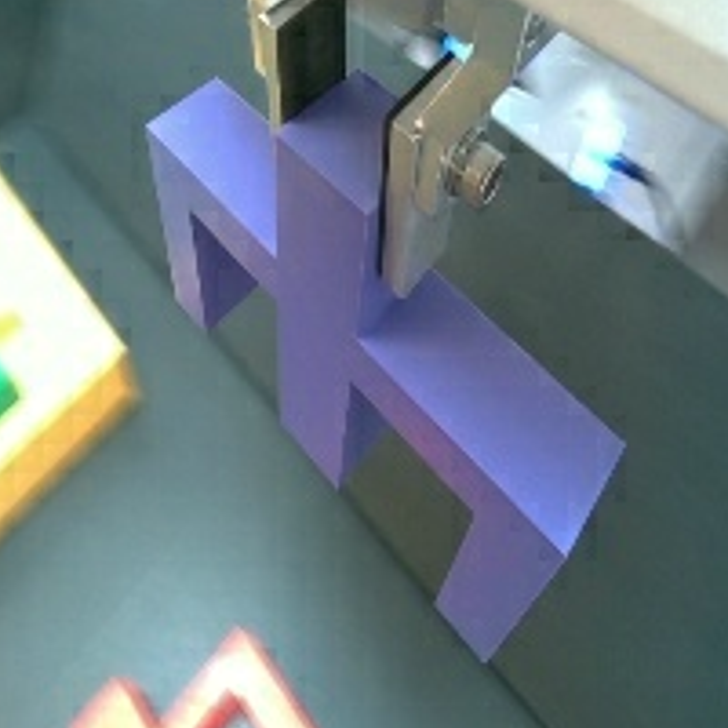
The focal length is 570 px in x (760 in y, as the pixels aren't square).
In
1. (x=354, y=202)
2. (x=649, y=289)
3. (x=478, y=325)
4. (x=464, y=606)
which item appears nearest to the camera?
(x=354, y=202)

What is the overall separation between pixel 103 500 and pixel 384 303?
0.314 m

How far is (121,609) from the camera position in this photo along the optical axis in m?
0.363

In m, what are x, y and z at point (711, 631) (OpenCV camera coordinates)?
(0.178, 0.103, 0.308)

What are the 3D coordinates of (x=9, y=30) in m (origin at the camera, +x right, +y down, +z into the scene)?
(-0.339, -0.239, 0.506)

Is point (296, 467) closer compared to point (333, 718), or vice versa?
point (333, 718)

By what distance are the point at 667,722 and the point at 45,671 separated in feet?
1.183

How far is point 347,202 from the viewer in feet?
0.430

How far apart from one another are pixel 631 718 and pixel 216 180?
31.2 centimetres

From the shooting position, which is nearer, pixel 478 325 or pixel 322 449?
pixel 478 325

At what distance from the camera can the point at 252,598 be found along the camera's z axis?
1.227 feet

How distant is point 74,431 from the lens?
390mm

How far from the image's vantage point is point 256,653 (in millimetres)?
332

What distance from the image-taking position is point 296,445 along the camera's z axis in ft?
1.385

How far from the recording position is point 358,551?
394 mm

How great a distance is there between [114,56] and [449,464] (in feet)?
1.533

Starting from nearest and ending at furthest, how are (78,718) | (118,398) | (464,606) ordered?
1. (464,606)
2. (78,718)
3. (118,398)

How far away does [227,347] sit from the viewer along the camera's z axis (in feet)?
1.482

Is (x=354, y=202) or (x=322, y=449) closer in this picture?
(x=354, y=202)

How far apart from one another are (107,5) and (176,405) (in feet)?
0.930

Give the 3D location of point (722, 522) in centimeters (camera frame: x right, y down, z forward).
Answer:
(18.1, 6.0, 30.2)

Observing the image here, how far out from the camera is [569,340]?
32.7 cm

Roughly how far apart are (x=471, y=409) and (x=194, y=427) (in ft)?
1.030
